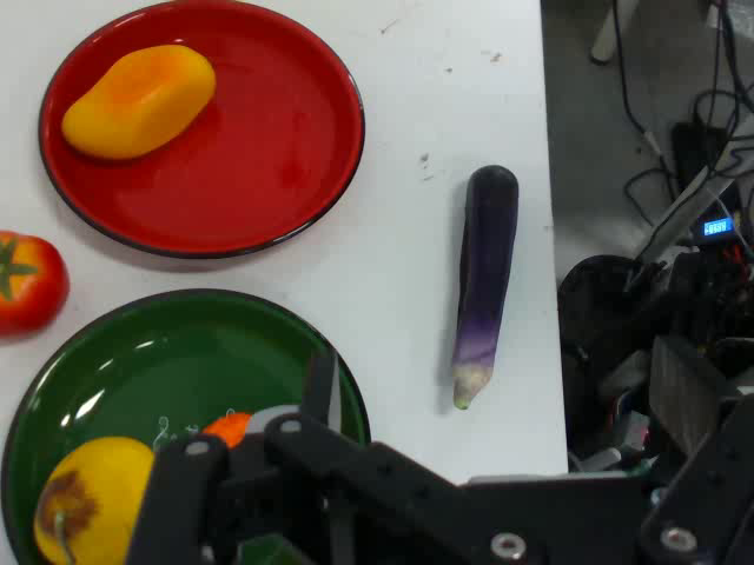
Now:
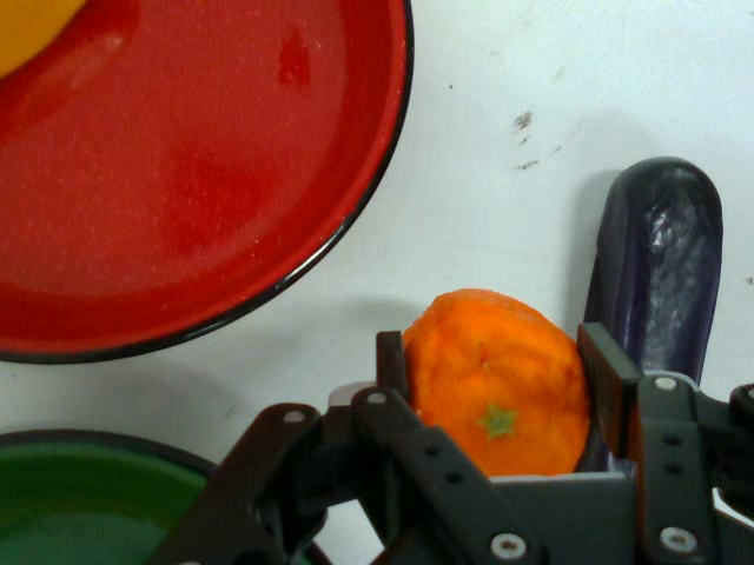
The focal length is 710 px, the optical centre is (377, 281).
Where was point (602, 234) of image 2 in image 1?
[463, 209]
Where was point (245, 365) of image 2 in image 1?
[293, 273]
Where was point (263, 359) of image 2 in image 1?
[301, 270]
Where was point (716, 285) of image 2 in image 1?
[512, 222]
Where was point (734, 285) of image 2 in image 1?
[531, 233]
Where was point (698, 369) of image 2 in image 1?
[506, 257]
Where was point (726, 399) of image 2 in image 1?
[529, 283]
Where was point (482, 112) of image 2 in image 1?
[402, 159]
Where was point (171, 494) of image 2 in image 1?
[265, 319]
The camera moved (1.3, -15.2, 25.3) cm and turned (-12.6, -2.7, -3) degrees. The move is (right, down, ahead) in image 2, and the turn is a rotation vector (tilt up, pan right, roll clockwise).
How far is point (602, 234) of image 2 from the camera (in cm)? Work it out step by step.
Same point in image 1: (463, 209)
Lens distortion: small
With the camera's turn undone = (463, 209) rotated by (12.6, 2.7, 3) degrees = (510, 50)
Parallax in y = 50 - 234 = -184 px
Pixels from centre = 50 - 281 = -231 px
Depth = (focal length * move down - pixels from centre * move ahead) / parallax = (710 * (-15.2) - (-231) * 25.3) / (-184) = (-10792 - (-5844.3)) / (-184) = -4947.7 / (-184) = 26.9 cm
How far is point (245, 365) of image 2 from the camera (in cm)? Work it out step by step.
Same point in image 1: (293, 273)
Lens distortion: small
With the camera's turn undone = (293, 273) rotated by (12.6, 2.7, 3) degrees = (330, 111)
Parallax in y = 111 - 365 = -254 px
Pixels from centre = 111 - 281 = -170 px
Depth = (focal length * move down - pixels from centre * move ahead) / parallax = (710 * (-15.2) - (-170) * 25.3) / (-254) = (-10792 - (-4301)) / (-254) = -6491 / (-254) = 25.6 cm
